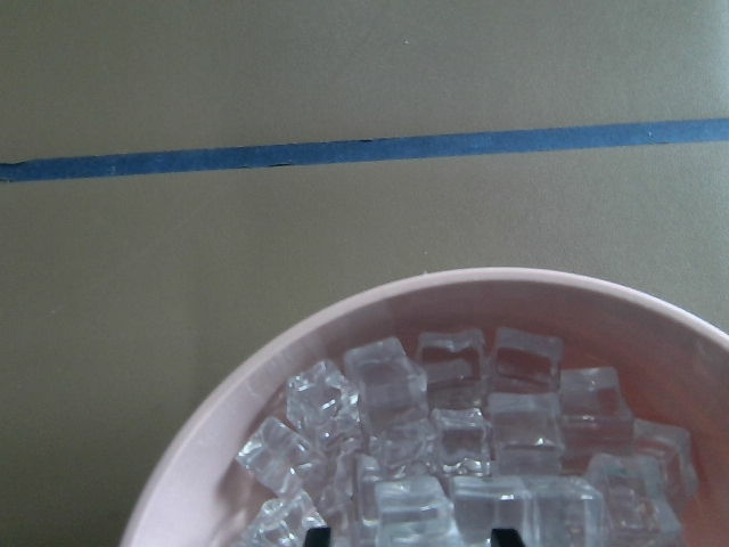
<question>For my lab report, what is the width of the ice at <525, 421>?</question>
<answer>0.022 meters.</answer>
